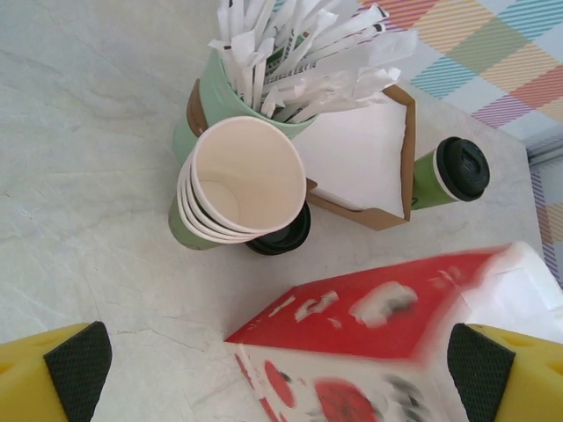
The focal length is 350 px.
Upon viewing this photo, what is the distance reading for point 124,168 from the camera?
0.359 m

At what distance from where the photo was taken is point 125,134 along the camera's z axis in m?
0.368

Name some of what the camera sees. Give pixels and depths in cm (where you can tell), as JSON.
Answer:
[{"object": "stacked cups", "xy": [242, 180], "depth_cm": 32.7}, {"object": "takeout coffee", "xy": [453, 171], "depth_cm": 42.9}, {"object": "blurred bag", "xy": [387, 308]}, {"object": "brown napkin tray", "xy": [405, 189], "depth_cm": 48.1}]

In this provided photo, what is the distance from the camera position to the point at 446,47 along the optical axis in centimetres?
55.5

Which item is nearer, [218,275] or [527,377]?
[527,377]

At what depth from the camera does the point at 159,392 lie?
0.319 meters

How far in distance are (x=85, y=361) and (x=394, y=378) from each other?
0.121 meters

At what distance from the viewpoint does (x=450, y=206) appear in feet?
1.961

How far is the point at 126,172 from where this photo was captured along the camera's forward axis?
358mm

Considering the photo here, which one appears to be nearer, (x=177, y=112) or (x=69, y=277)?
(x=69, y=277)

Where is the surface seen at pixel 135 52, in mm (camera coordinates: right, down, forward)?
(-163, -186, 398)

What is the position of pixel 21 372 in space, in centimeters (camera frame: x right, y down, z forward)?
(-5.0, 3.1, 6.6)

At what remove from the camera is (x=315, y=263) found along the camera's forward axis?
43.8 cm

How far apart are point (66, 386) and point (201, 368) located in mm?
291

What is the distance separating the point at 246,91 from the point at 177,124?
0.184 metres

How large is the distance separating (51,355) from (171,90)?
1.261ft

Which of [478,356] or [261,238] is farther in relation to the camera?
[261,238]

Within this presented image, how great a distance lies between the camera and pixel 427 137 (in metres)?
0.618
